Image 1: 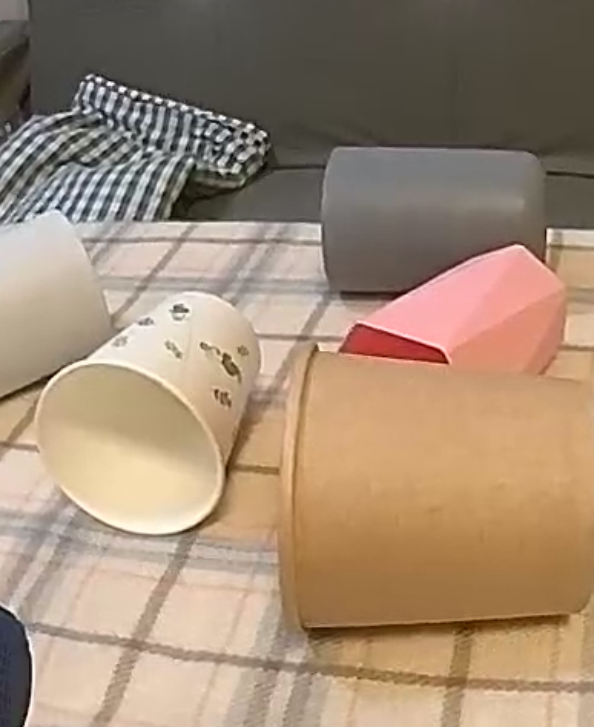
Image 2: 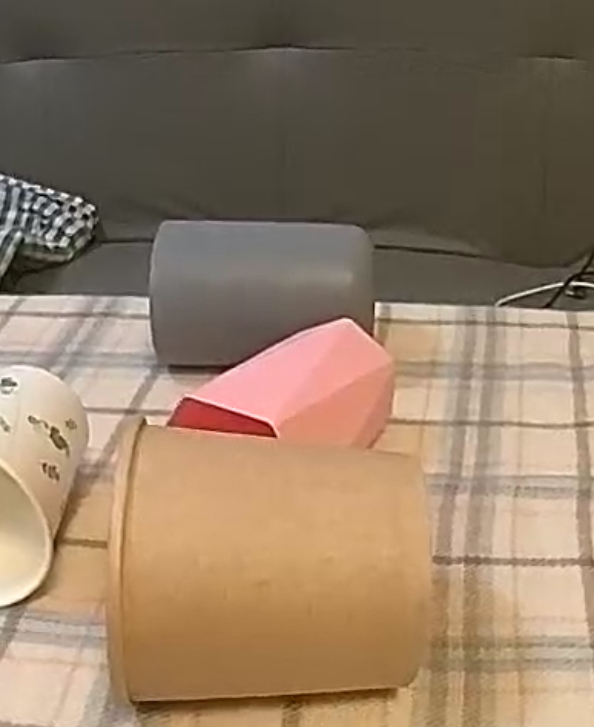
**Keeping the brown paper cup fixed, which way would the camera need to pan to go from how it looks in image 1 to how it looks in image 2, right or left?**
right

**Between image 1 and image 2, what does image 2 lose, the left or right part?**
left

